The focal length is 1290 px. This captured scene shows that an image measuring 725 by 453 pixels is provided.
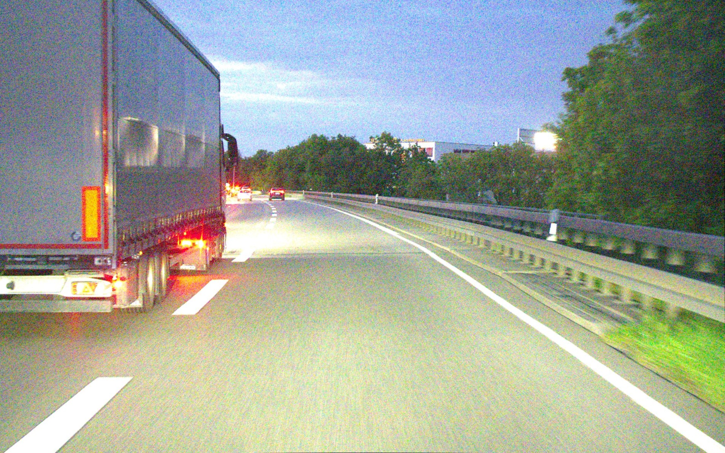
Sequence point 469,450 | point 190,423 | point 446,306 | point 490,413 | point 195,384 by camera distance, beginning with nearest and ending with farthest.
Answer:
point 469,450
point 190,423
point 490,413
point 195,384
point 446,306

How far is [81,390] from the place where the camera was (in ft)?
33.1

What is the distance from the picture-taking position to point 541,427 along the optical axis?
8.66 m

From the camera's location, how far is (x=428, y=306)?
17493 millimetres

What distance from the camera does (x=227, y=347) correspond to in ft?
42.4

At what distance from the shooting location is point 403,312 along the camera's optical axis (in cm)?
1683

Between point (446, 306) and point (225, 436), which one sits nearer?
point (225, 436)

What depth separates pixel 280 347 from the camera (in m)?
13.0

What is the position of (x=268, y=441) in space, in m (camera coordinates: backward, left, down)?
(-8.07, 0.57, 1.36)

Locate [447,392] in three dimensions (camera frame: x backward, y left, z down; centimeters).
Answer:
(-1009, -68, 132)

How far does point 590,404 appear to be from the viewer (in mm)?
9610

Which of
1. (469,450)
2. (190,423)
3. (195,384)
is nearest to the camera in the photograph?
(469,450)

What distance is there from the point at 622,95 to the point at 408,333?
22.1 m

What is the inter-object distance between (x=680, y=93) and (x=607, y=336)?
1787cm

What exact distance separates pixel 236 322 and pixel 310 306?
216 cm

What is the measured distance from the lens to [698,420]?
8934 millimetres

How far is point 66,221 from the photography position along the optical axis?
11.9 metres

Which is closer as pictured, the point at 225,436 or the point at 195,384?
the point at 225,436

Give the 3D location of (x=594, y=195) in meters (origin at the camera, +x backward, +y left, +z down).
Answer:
(-37.31, -6.77, -0.76)

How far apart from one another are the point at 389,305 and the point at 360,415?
890 cm

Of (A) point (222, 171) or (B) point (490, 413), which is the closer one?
(B) point (490, 413)

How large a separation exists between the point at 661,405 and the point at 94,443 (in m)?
4.18

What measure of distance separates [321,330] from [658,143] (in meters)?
23.5
